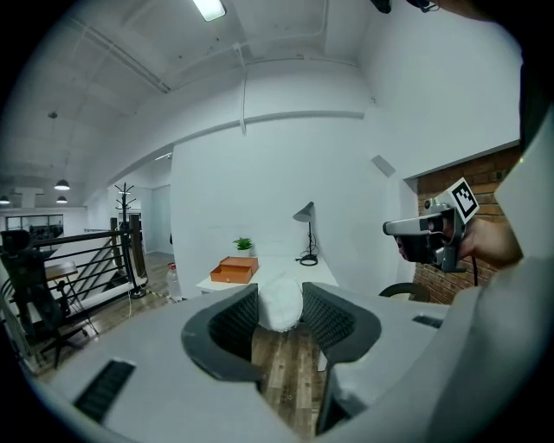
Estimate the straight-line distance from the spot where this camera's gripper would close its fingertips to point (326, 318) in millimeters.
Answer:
46

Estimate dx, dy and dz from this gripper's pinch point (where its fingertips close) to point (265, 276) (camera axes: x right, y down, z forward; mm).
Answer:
(-89, 313, 699)

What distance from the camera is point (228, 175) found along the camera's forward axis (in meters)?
1.24

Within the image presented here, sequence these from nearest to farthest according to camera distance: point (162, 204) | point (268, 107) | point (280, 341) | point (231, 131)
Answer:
point (280, 341), point (268, 107), point (231, 131), point (162, 204)

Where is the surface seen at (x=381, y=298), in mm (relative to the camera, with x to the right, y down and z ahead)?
(64, 49, 61)

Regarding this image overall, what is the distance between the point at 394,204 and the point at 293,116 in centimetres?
133.8

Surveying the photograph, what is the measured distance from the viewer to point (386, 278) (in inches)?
42.18

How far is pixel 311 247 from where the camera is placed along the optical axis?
1.11 m

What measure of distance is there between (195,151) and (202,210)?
0.73 m

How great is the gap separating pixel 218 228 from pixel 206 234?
0.18 meters

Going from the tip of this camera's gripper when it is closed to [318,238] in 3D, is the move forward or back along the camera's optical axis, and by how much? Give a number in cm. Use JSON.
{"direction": "forward", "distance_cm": 104.1}

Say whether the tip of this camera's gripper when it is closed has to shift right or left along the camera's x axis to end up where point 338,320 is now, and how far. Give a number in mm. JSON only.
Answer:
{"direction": "right", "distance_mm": 30}

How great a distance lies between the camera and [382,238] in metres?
1.06

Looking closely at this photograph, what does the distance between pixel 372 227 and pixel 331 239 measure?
1.375 ft

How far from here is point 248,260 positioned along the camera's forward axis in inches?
36.42

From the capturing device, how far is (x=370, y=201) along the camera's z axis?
106.5cm

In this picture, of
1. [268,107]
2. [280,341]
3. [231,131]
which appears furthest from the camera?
[231,131]

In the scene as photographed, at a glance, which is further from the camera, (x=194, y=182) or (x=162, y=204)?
(x=162, y=204)

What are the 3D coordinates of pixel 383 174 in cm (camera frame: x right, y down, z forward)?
(103.6, -45.1, 103.0)

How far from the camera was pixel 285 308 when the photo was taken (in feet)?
0.33

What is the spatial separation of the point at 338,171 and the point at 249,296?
126.3 centimetres

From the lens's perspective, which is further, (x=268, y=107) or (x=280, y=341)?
(x=268, y=107)

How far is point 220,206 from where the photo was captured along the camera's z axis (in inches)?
50.00

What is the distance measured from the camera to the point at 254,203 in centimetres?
121.7

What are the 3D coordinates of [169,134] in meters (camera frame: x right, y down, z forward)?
(-1.486, -1.181, 1.286)

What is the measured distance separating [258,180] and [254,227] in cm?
45.4

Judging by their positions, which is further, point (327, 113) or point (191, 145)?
point (191, 145)
